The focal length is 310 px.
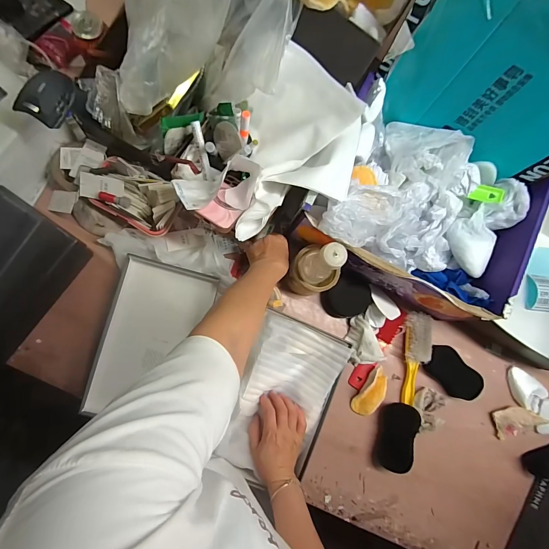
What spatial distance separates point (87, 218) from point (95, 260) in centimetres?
8.2

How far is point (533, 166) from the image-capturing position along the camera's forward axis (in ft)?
2.063

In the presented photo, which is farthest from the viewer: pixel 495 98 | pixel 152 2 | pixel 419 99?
pixel 419 99

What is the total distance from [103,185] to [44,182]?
0.496 feet

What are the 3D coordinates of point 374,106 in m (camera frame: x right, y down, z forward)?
(0.171, -0.292, 0.596)

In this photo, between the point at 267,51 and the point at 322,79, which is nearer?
the point at 267,51

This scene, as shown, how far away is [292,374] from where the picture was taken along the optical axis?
566 millimetres

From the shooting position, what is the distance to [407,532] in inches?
24.18

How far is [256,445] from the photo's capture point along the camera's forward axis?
51.0 centimetres

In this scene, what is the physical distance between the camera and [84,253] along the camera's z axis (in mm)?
549

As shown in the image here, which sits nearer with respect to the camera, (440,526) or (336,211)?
(336,211)

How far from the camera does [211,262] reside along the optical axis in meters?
0.597

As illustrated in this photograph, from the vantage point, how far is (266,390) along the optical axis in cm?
54.9

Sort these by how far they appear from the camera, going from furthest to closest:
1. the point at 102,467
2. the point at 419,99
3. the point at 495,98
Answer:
the point at 419,99, the point at 495,98, the point at 102,467

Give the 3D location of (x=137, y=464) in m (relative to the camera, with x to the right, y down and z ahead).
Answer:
(-0.077, 0.108, 0.162)

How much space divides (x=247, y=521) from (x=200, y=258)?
45.6 centimetres

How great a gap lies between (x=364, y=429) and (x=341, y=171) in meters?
0.500

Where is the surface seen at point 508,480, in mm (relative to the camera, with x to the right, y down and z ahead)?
(493, 442, 681)

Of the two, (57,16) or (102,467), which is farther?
(57,16)

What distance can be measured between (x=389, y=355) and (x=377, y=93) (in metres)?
0.499

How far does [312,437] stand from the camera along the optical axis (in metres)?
0.537

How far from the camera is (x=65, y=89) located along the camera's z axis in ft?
1.470

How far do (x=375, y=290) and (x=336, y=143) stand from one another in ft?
0.965
